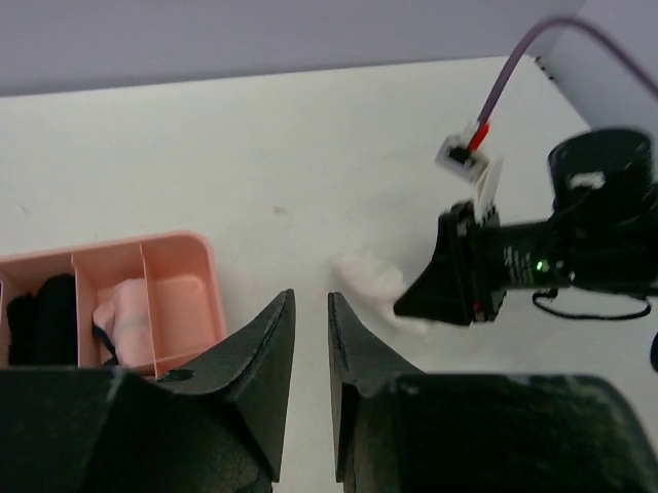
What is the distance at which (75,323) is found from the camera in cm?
36.1

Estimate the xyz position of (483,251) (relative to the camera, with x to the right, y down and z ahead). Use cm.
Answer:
(12.5, 0.0, 32.2)

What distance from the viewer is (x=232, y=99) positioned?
0.61 m

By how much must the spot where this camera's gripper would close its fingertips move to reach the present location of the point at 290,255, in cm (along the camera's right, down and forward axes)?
(-4.0, -1.2, 34.8)

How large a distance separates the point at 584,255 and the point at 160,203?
448 mm

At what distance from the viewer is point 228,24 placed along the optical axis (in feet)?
1.84

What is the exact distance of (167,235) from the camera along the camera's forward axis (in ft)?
1.26

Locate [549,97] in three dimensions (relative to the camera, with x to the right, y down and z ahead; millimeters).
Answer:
(424, -294, 762)

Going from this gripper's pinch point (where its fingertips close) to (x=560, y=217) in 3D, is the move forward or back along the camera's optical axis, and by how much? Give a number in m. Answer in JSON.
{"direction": "forward", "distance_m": 0.127}

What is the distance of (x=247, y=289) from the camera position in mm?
466

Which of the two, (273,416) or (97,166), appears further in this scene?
(97,166)

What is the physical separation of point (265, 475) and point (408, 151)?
23.34 inches

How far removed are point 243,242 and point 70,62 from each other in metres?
0.34

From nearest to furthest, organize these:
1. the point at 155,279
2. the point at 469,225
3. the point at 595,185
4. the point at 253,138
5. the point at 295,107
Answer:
the point at 595,185 < the point at 469,225 < the point at 155,279 < the point at 253,138 < the point at 295,107

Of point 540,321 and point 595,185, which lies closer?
point 595,185

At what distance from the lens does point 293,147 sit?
1.912 ft

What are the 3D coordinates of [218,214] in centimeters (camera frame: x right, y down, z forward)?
(-13.6, -4.7, 50.7)

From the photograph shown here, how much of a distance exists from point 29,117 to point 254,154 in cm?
29.5

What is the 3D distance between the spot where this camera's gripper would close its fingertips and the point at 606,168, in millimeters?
206

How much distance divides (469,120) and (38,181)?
2.098 ft

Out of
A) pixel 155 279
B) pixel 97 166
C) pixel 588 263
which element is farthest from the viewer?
pixel 97 166

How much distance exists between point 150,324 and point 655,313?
649 millimetres

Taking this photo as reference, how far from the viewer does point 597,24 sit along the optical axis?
74.3cm

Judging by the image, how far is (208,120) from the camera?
1.896 ft

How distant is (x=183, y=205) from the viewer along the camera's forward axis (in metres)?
0.50

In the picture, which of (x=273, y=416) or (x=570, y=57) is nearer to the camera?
(x=273, y=416)

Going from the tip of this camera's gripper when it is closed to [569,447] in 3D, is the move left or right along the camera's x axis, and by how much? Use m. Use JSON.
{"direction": "right", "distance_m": 0.023}
